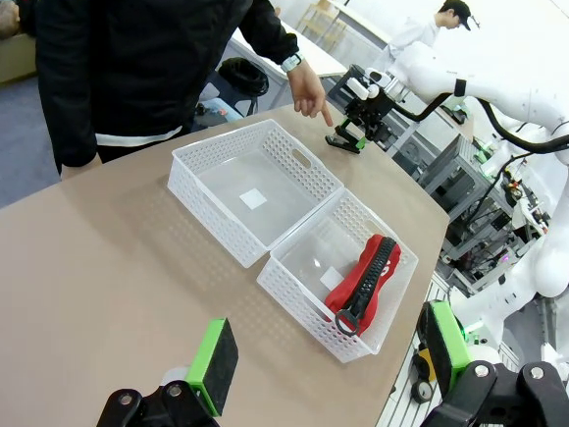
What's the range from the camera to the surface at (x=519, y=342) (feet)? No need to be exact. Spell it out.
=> Eight feet
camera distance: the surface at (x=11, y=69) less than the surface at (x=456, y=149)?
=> Yes
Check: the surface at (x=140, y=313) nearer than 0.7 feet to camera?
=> No
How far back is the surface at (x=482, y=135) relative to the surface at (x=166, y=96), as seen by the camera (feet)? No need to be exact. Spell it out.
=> Eight feet
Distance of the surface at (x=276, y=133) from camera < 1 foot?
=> No
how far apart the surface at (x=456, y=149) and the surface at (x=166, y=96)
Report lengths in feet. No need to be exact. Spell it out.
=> Seven feet
